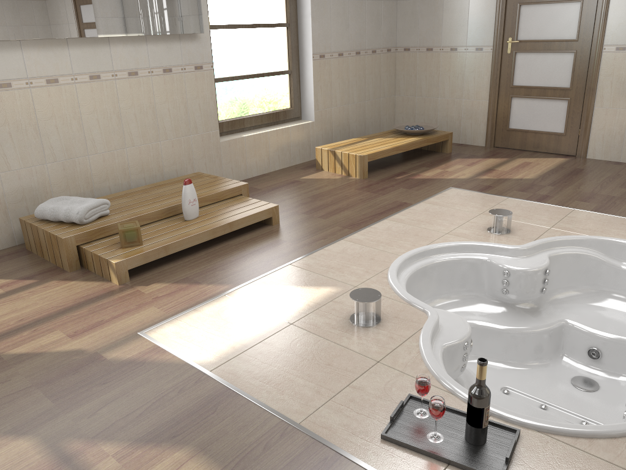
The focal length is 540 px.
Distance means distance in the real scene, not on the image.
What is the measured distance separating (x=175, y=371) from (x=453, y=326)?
130 centimetres

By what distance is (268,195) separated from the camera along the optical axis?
459 centimetres

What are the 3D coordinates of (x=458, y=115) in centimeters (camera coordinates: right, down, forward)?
(166, -137, 621)

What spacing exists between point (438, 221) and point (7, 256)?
289 centimetres

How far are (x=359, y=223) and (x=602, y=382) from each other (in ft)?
5.85

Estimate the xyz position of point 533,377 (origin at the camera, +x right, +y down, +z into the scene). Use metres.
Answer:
(1.28, 0.83, 3.16)

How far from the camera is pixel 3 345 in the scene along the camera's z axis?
248 centimetres

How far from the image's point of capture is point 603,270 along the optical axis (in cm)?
340

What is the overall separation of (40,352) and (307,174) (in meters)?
3.23

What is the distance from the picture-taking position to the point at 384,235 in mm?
3620

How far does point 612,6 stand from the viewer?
4.91 m

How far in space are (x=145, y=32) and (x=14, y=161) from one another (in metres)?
1.30

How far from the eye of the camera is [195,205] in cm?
362

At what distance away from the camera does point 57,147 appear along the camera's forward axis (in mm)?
3746

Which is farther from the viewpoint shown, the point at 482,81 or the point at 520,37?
the point at 482,81

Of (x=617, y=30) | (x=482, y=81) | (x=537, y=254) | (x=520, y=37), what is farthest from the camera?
(x=482, y=81)

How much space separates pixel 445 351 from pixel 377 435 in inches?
28.6

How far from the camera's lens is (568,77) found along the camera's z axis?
535 cm

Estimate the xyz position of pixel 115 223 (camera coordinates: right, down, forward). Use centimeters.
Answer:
(-123, -7, 338)

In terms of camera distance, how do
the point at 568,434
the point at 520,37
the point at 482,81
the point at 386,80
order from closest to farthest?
the point at 568,434, the point at 520,37, the point at 482,81, the point at 386,80

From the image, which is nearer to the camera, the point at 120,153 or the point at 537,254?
the point at 537,254

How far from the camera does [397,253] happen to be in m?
3.32

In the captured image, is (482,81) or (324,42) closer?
(324,42)
